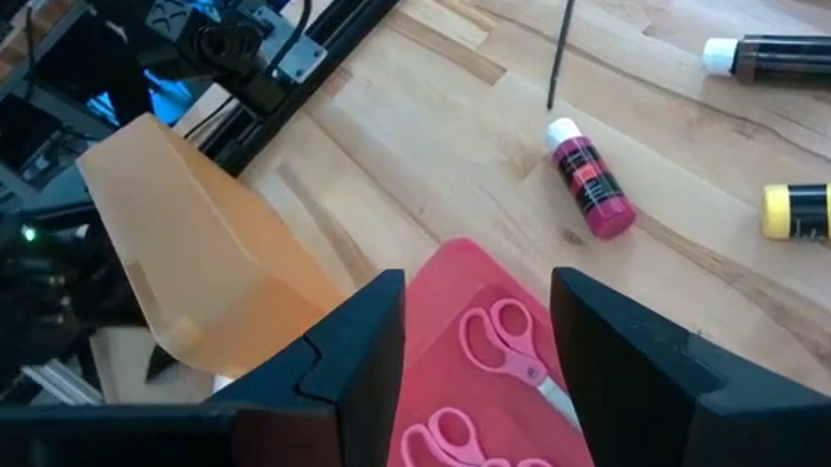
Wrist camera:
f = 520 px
1. how long is the pink bottle actually, not in the image
(a) 6.2 centimetres
(b) 28.7 centimetres
(c) 10.3 centimetres
(d) 17.2 centimetres
c
2. width of the pink bottle?
(a) 10.2 centimetres
(b) 3.1 centimetres
(c) 5.6 centimetres
(d) 18.6 centimetres
b
3. distance from camera to the pink bottle?
(a) 25.6 centimetres
(b) 36.2 centimetres
b
